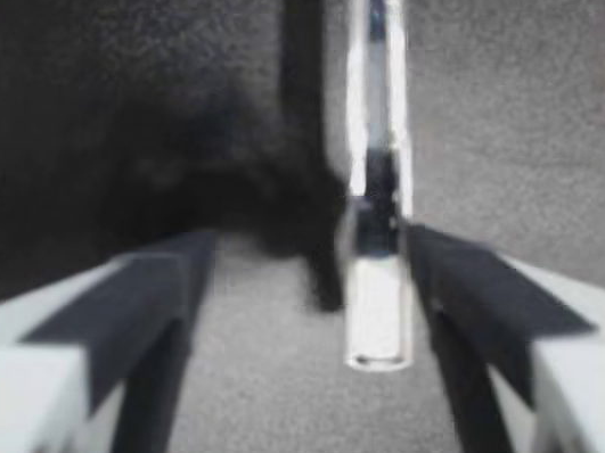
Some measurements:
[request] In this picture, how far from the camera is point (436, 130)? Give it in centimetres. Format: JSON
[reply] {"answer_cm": 17.7}
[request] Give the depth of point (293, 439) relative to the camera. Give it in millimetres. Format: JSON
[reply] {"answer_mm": 193}
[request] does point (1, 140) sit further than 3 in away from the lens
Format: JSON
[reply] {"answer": true}
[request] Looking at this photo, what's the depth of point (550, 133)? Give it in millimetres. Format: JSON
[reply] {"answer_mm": 187}
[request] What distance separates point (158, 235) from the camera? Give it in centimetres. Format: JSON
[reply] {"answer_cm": 16.5}
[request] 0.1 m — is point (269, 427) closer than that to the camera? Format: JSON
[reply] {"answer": false}
